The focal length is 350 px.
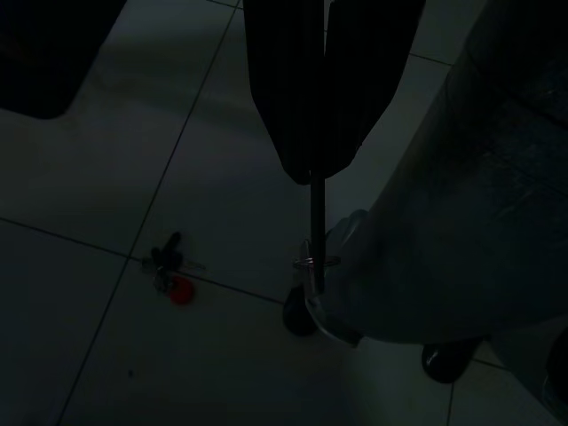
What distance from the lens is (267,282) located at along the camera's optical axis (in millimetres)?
580

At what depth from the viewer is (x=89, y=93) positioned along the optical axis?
694mm

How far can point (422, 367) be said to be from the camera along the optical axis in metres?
0.559

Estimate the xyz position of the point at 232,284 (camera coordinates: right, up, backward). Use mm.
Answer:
(-84, -109, -577)

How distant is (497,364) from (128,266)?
62.7cm

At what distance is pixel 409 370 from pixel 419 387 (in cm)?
2.9

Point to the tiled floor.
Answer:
(107, 177)

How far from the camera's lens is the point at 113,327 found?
54.8 cm

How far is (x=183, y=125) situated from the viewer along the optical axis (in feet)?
2.197

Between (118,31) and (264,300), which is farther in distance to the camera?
(118,31)

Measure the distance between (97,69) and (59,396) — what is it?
1.989 ft

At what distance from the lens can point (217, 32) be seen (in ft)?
2.454

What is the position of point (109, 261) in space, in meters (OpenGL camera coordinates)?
(-0.290, -0.072, -0.579)

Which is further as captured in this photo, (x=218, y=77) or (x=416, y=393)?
(x=218, y=77)

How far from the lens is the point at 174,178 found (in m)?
0.632

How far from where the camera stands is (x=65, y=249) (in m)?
0.583

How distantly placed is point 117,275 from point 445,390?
0.560m
